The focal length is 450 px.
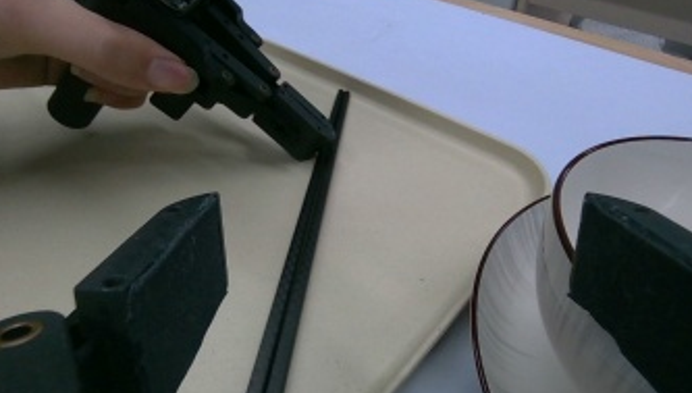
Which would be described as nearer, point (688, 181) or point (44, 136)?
point (688, 181)

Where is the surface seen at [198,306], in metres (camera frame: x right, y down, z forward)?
(-0.027, 0.020, 0.084)

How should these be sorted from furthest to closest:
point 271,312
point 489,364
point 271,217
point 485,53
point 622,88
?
point 485,53, point 622,88, point 271,217, point 271,312, point 489,364

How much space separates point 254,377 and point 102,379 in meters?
0.097

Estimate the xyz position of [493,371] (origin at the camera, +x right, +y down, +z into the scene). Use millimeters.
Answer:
(46, 54, 140)

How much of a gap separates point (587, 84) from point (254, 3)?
323 millimetres

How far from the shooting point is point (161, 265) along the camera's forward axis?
7.1 cm

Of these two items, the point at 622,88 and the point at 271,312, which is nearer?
the point at 271,312

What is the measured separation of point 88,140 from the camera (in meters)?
0.265

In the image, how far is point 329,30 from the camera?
1.341 feet

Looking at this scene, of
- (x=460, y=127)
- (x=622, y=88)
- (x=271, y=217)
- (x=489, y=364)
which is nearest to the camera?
(x=489, y=364)

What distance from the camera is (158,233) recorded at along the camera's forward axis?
7.8 cm

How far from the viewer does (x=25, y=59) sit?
0.741 feet

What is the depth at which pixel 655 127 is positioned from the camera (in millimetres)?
289

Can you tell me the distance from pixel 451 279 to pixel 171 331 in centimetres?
13.7

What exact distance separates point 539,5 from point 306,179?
55.70 inches

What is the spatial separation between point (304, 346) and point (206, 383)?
0.115 feet

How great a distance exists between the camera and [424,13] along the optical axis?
44.6 centimetres

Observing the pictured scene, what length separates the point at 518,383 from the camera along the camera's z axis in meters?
0.149

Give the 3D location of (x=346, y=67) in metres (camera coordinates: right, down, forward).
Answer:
(0.000, -0.100, 0.350)

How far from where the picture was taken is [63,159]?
250mm

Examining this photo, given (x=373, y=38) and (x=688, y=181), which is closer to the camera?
(x=688, y=181)

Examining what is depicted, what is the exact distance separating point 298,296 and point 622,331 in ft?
0.403
